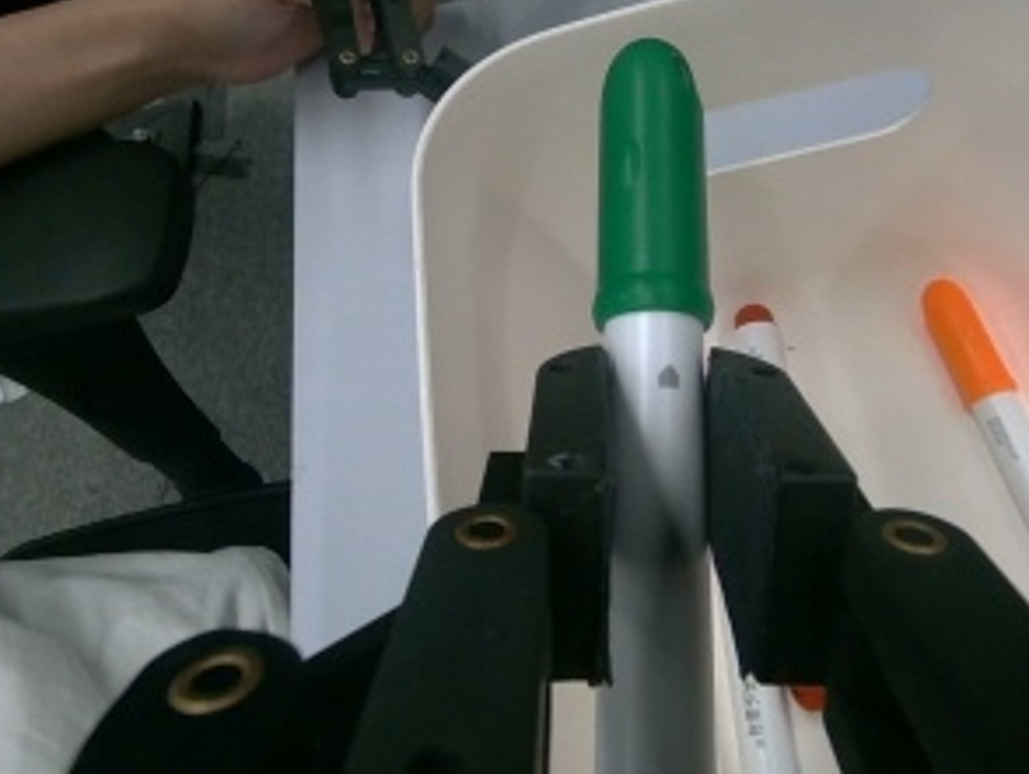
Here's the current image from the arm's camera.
> Hey, how wide's the green-capped marker @ <656, 246> (mm)?
16 millimetres
> Where along the depth axis is the green-capped marker @ <656, 246>, counting from the camera?
A) 110 millimetres
B) 209 millimetres
C) 400 millimetres
A
